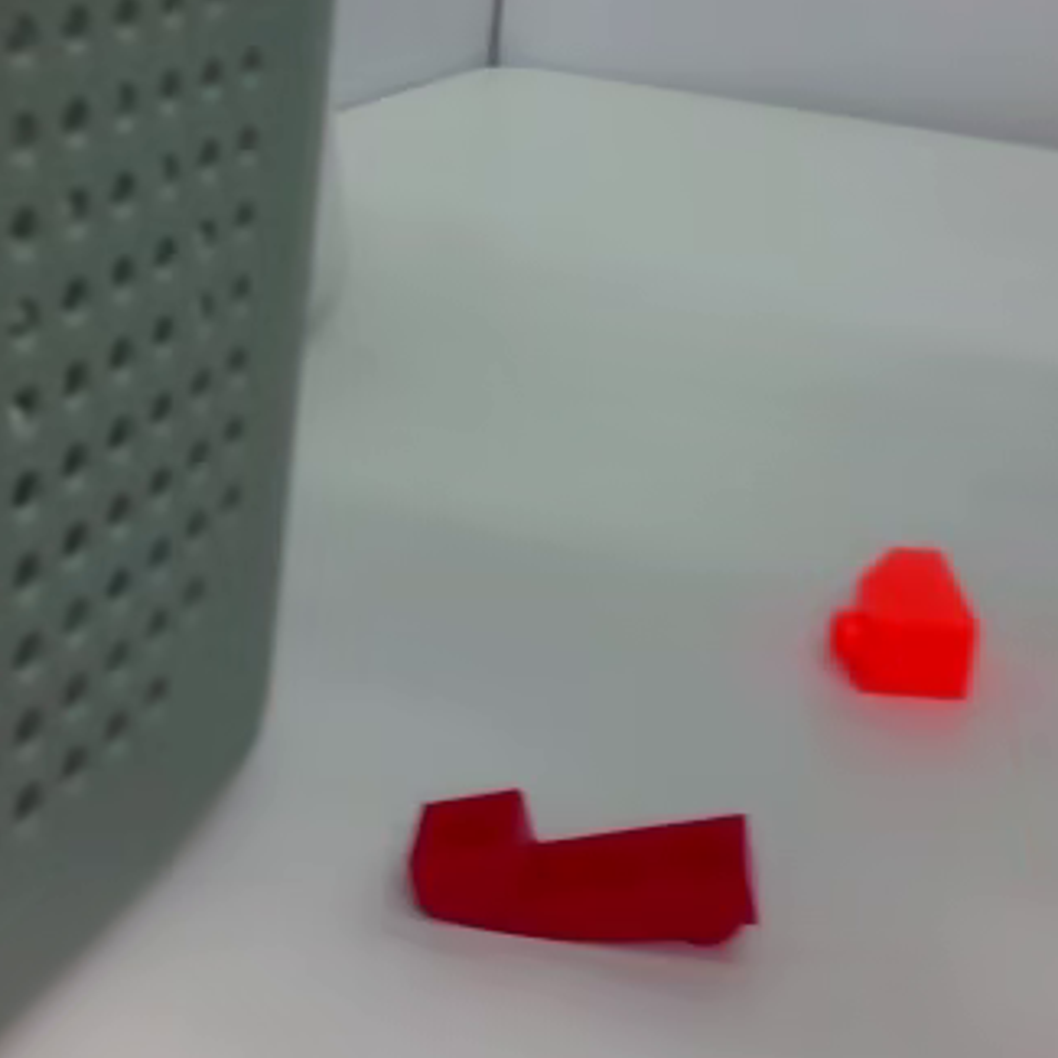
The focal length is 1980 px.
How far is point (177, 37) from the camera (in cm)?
23.3
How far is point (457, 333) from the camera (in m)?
0.531
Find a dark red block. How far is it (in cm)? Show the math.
Pixel: (584, 874)
Endpoints: (407, 850), (753, 890)
Apparent size = √((753 − 407)² + (890 − 850)²) = 348 px
Actual size ≈ 4.9 cm
Depth = focal length × actual size ÷ apparent size = 1980 × 4.9 ÷ 348 = 27.9 cm
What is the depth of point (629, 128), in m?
0.769
